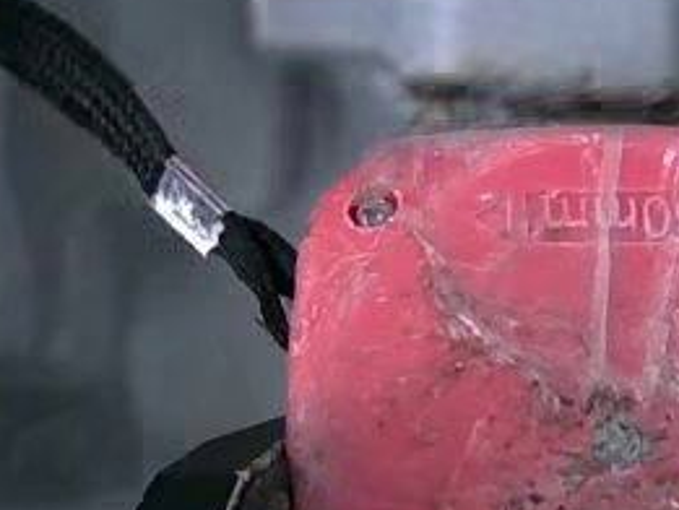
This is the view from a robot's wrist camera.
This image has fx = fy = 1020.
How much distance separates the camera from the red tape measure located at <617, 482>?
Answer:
Relative to the camera, the red tape measure located at <617, 482> sits at a depth of 3.0 in.
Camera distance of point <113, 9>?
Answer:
Along the camera's viewing axis, point <113, 9> is 4.5 in out.
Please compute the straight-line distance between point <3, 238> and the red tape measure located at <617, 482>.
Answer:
The segment joining point <3, 238> and the red tape measure located at <617, 482> has a length of 2.8 in.
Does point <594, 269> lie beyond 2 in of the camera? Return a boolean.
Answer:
True
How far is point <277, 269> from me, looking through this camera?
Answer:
Point <277, 269> lies at roughly 4.1 in from the camera.
